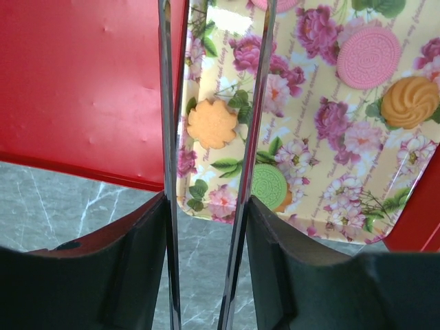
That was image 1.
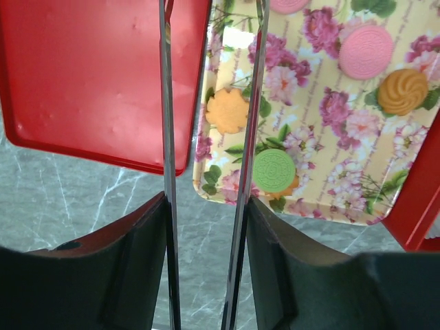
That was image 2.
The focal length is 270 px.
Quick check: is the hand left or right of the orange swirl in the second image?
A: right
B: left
B: left
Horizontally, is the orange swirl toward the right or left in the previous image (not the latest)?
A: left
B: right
B: right
